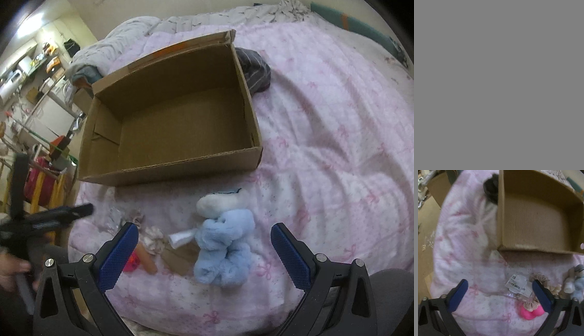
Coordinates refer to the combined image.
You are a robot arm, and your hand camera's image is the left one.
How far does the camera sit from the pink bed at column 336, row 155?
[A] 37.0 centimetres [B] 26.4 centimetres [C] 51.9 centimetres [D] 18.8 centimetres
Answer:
[D]
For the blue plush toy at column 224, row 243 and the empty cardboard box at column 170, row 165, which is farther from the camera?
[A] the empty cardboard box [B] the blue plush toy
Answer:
[A]
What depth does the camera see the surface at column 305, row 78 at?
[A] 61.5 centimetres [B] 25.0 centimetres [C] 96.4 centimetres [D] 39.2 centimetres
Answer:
[B]
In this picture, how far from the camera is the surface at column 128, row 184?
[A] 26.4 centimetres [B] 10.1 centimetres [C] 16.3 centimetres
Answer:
[A]
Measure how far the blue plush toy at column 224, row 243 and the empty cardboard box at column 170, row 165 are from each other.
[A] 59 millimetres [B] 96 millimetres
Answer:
[B]
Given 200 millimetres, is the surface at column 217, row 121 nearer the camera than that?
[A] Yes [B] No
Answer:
[B]
